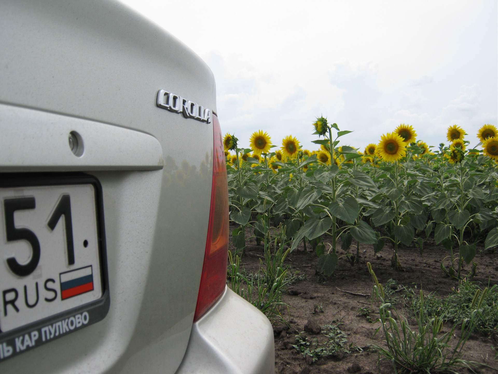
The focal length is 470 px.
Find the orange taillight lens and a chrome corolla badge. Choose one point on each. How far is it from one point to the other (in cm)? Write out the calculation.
Orange taillight lens: pixel (214, 232), depth ≈ 78.0 cm
Chrome corolla badge: pixel (182, 106), depth ≈ 71.7 cm
Gap in the image plane ≈ 20.1 cm
Depth gap = 78.0 − 71.7 = 6.3 cm
Distance = √(gap in the image plane² + depth gap²) = √(20.1² + 6.3²) = 21.1 cm
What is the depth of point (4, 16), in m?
0.54
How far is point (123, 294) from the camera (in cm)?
64.1
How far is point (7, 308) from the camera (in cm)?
54.9
